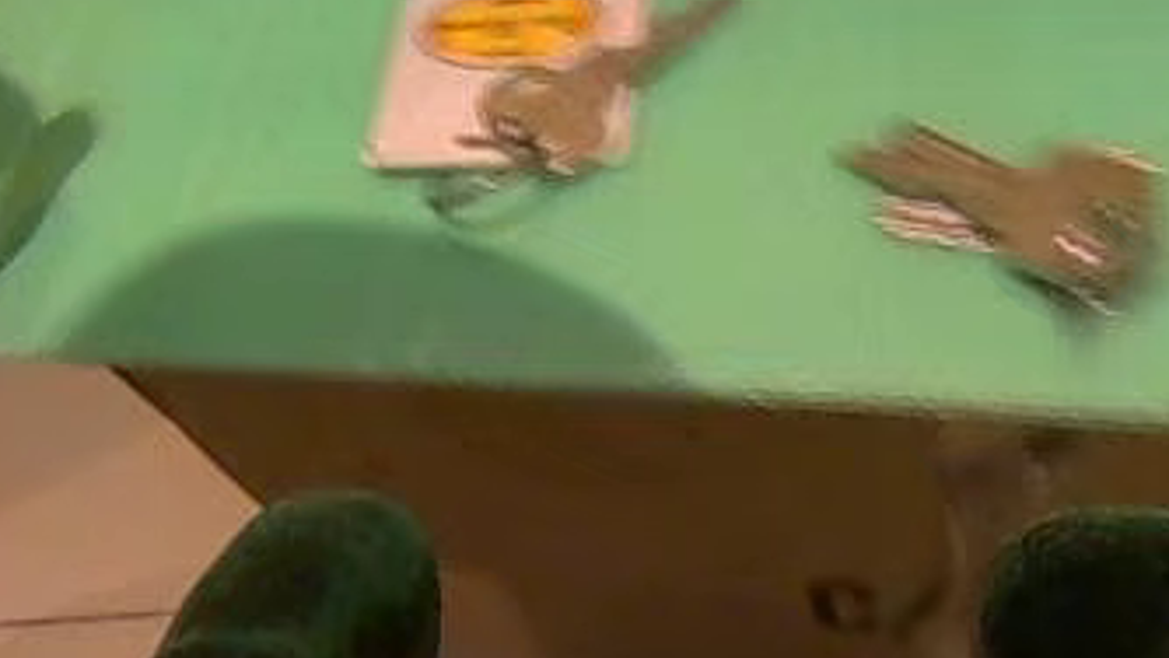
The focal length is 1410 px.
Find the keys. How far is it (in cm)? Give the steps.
Position in the image: (1023, 208)
Opposite edges: (878, 203), (1162, 239)
Span in pixels = sqrt((1162 - 878)**2 + (239 - 203)**2) = 286 px
Real span ~ 4.2 cm
Distance = focal length * real span / span in pixels = 1410 * 4.2 / 286 = 20.7 cm
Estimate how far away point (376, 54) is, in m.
0.262
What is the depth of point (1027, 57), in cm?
22.5
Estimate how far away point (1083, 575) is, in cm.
9.0
